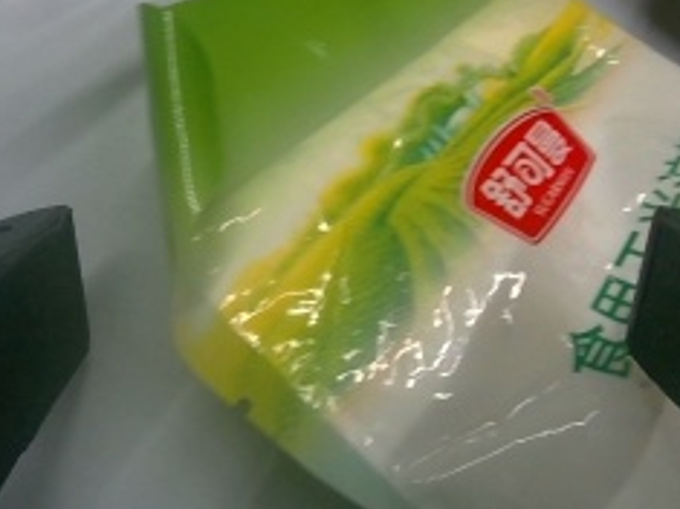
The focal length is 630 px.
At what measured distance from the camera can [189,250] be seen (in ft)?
0.320

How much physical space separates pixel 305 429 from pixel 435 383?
0.021 m

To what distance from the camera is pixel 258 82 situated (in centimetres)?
11.1

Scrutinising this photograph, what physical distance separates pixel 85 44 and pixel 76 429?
74 mm

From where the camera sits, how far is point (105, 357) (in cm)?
9.6

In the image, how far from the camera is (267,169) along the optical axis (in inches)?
4.25

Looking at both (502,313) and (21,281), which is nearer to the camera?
(21,281)

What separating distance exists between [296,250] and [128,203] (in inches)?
1.28

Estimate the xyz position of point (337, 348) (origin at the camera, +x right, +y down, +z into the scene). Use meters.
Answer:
(-0.001, 0.014, 0.095)

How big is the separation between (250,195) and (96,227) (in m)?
0.027

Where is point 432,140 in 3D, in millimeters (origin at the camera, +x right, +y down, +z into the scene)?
(17, -21, 118)

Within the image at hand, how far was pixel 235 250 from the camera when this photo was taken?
0.323ft

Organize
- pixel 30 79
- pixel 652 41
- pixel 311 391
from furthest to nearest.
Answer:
pixel 652 41 → pixel 30 79 → pixel 311 391

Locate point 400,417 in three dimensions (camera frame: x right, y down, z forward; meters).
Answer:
(0.009, 0.024, 0.094)

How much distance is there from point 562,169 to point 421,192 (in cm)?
3.1

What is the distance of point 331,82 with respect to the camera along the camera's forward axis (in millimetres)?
117

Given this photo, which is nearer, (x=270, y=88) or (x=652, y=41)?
(x=270, y=88)

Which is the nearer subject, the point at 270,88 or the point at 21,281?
the point at 21,281

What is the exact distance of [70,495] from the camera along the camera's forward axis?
3.40 inches

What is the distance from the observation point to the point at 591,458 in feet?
0.329

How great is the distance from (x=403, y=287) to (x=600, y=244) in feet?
0.126

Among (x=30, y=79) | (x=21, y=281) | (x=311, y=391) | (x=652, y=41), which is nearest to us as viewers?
(x=21, y=281)

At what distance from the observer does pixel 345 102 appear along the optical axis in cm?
11.8
